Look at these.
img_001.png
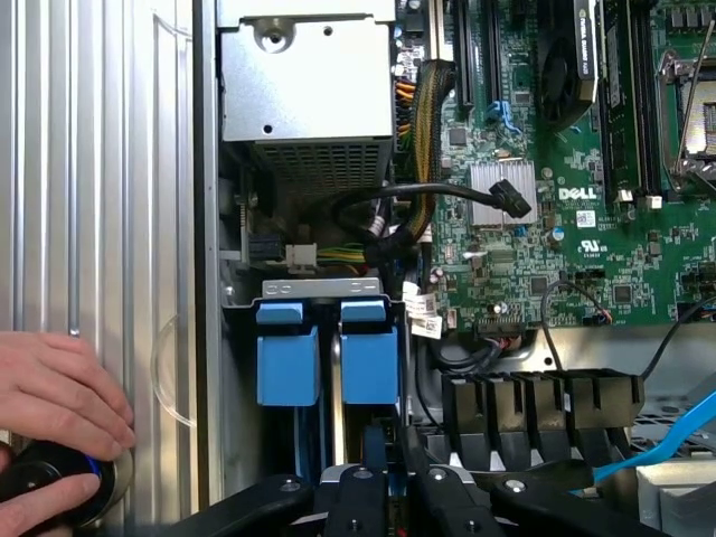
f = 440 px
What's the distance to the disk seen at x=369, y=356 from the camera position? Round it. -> approx. 0.17 meters
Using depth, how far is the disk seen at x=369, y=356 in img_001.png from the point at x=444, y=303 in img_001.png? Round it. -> approx. 0.15 meters
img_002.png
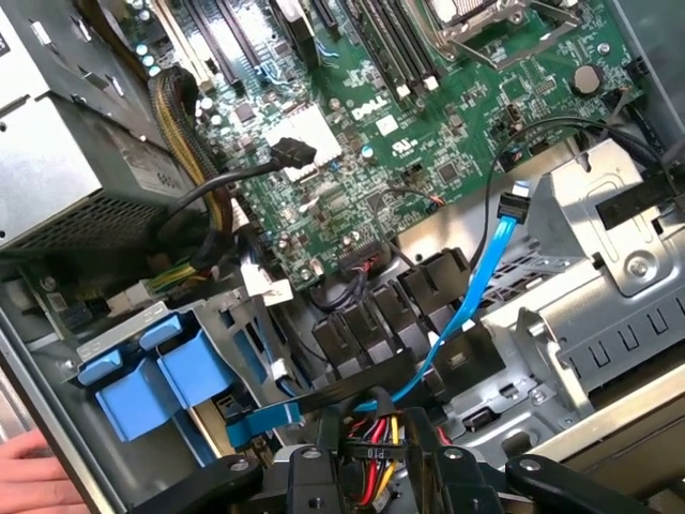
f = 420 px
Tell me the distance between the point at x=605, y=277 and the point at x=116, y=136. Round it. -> approx. 0.28 meters
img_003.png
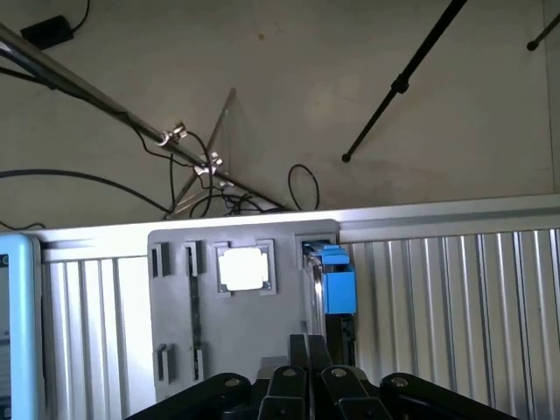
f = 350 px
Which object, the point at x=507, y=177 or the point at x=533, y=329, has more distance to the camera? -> the point at x=507, y=177
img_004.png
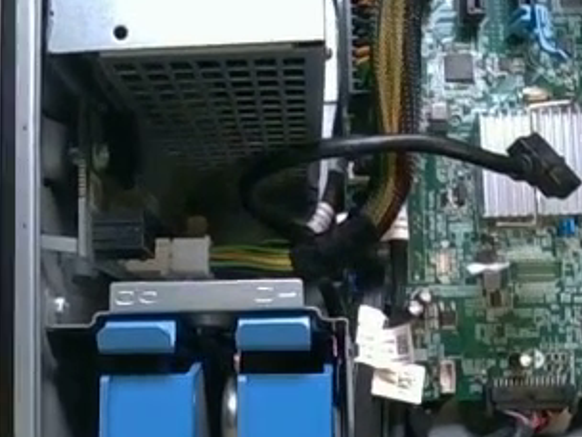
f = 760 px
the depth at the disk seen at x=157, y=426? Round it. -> approx. 0.17 meters
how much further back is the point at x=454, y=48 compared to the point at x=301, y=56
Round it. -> approx. 0.15 meters
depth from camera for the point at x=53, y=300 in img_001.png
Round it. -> approx. 0.33 meters
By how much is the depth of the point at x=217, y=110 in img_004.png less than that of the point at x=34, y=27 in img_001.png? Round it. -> 0.13 meters
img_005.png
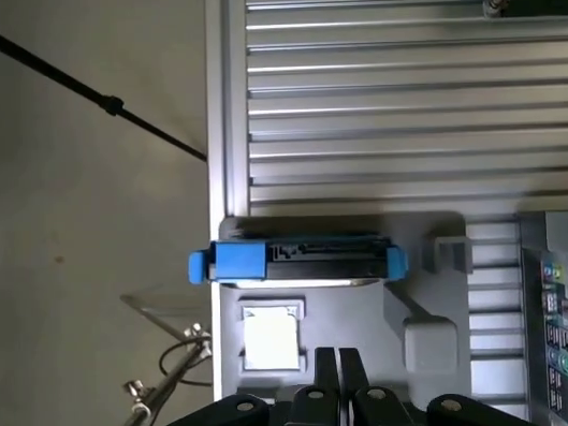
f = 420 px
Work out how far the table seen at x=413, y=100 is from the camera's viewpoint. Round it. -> approx. 0.37 meters
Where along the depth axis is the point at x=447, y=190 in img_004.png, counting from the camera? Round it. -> approx. 0.32 meters
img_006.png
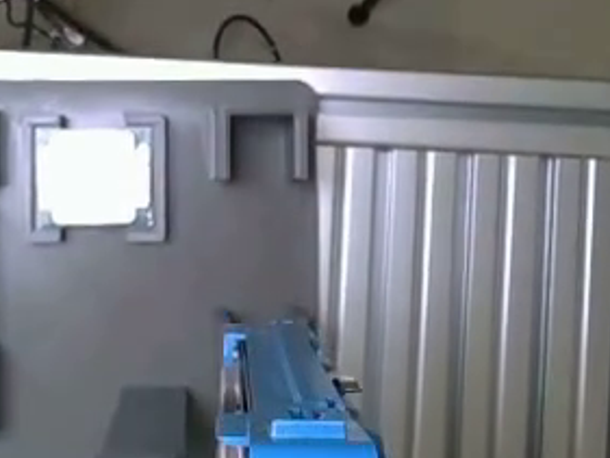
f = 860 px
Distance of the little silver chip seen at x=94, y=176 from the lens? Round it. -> approx. 0.38 meters
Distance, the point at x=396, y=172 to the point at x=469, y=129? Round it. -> approx. 0.04 meters
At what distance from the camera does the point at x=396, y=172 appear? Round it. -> approx. 0.42 meters
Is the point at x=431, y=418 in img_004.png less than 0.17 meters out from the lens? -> no
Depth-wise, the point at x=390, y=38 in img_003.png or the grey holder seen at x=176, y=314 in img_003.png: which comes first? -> the grey holder seen at x=176, y=314 in img_003.png
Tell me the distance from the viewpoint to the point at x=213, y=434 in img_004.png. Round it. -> approx. 0.18 meters
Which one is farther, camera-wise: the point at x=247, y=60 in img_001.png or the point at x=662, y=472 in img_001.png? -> the point at x=662, y=472 in img_001.png
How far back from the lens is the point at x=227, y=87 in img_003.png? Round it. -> approx. 1.23 meters
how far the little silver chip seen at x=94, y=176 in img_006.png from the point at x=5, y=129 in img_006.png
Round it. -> approx. 0.05 meters
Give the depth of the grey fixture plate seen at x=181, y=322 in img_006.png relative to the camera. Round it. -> approx. 0.40 meters
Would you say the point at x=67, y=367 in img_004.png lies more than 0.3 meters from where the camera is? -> no
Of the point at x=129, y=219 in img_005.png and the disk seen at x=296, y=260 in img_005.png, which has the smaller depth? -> the disk seen at x=296, y=260 in img_005.png
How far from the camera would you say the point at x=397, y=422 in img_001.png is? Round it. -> approx. 0.17 meters
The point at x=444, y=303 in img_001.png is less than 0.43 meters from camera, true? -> yes
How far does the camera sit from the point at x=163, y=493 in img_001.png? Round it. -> approx. 0.32 meters
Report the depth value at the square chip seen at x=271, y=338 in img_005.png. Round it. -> approx. 0.36 meters
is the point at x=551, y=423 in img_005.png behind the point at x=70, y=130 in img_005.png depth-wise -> no
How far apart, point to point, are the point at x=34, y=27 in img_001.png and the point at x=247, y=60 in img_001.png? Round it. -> approx. 0.30 meters
